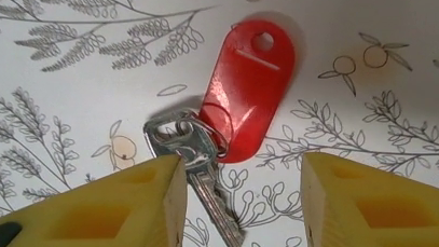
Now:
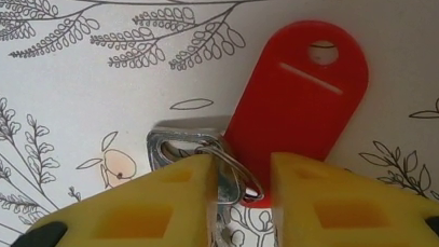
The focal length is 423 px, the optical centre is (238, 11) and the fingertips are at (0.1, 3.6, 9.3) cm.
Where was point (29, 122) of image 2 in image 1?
[55, 122]
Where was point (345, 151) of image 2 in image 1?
[282, 111]
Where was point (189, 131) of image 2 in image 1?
[172, 112]
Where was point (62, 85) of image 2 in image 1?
[79, 89]
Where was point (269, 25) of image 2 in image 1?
[217, 24]
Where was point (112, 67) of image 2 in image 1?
[115, 69]
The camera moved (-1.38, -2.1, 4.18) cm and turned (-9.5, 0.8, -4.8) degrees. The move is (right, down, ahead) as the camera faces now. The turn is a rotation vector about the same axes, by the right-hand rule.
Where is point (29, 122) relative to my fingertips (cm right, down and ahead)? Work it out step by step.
Match in image 1: (55, 122)
Lens distortion: small
Without the rotation = (55, 122) rotated by (9.5, -0.8, 4.8) degrees = (47, 35)
Disparity in y = 35 - 122 = -87 px
Pixels from centre = 35 - 11 = 24 px
Depth = (focal length · move down - pixels from centre · move ahead) / disparity = (423 · (-2.1) - 24 · 4.18) / (-87) = (-888.3 - 100.32) / (-87) = -988.62 / (-87) = 11.4 cm
Right of the camera = (x - centre x) · depth / focal length = (29 - 238) · 11.4 / 423 = -5.6 cm
Down from the camera = (y - centre y) · depth / focal length = (122 - 11) · 11.4 / 423 = 3.0 cm
Offset = (right, down, depth) - fingertips = (-5.6, 3.0, 11.4) - (0.1, 3.6, 9.3) = (-5.7, -0.6, 2.1) cm
Would closing now pinch that exact spot? no
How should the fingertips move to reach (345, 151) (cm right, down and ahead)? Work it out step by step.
Match in image 1: (282, 111)
Lens distortion: small
Without the rotation = (282, 111) rotated by (9.5, -0.8, 4.8) degrees = (270, 42)
Disparity in y = 42 - 151 = -109 px
Pixels from centre = 42 - 11 = 31 px
Depth = (focal length · move down - pixels from centre · move ahead) / disparity = (423 · (-2.1) - 31 · 4.18) / (-109) = (-888.3 - 129.58) / (-109) = -1017.88 / (-109) = 9.3 cm
Right of the camera = (x - centre x) · depth / focal length = (345 - 238) · 9.3 / 423 = 2.4 cm
Down from the camera = (y - centre y) · depth / focal length = (151 - 11) · 9.3 / 423 = 3.1 cm
Offset = (right, down, depth) - fingertips = (2.4, 3.1, 9.3) - (0.1, 3.6, 9.3) = (2.3, -0.5, 0.0) cm
Would closing now pinch that exact spot? maybe
